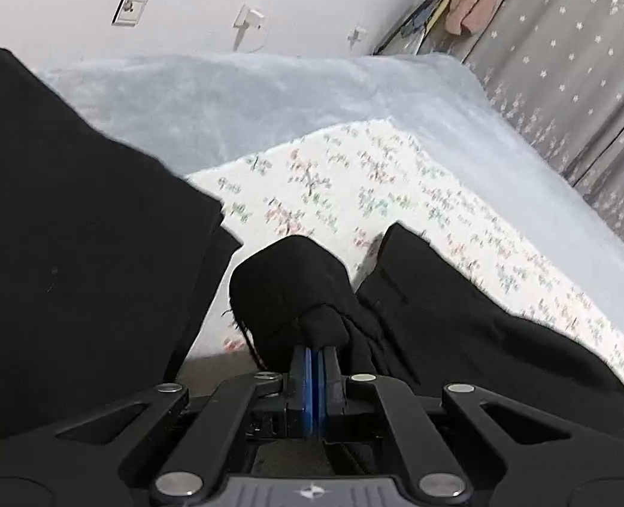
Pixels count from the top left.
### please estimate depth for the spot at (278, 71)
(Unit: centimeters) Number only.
55.3

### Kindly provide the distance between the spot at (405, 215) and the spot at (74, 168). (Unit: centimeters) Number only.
35.0

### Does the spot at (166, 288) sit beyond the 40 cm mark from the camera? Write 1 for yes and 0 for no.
0

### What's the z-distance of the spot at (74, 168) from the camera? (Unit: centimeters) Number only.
22.1

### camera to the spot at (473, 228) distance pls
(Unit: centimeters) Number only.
54.9

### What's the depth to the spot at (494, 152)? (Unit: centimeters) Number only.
89.2

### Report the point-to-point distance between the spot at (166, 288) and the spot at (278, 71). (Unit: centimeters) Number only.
42.7

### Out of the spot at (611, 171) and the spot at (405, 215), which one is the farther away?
spot at (611, 171)

